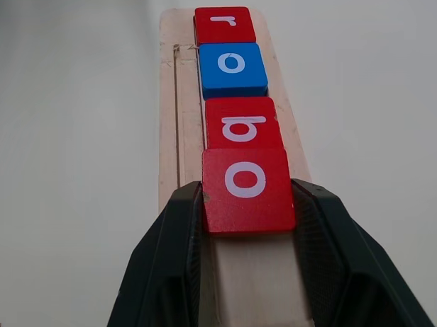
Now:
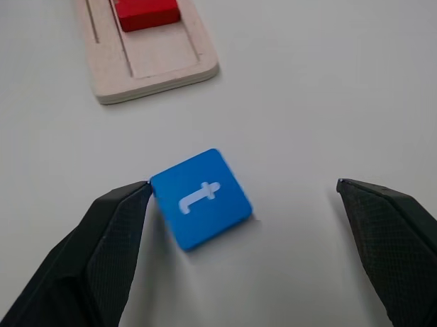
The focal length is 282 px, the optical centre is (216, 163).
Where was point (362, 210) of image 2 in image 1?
on the gripper
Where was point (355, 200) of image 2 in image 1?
on the gripper
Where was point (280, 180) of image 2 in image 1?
out of view
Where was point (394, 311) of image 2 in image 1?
on the gripper
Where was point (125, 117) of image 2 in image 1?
out of view
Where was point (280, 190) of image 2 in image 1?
out of view
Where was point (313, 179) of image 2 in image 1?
out of view
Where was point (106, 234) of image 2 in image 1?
on the gripper
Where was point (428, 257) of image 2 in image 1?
on the gripper
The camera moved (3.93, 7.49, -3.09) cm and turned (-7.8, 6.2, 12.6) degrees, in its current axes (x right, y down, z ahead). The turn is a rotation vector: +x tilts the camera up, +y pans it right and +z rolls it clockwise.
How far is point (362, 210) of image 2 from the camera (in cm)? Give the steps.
In image 1: it moves with the camera, so can't triangulate
Estimated depth: about 8.6 cm
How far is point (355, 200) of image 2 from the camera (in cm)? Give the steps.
In image 1: it moves with the camera, so can't triangulate
Estimated depth: about 9.0 cm
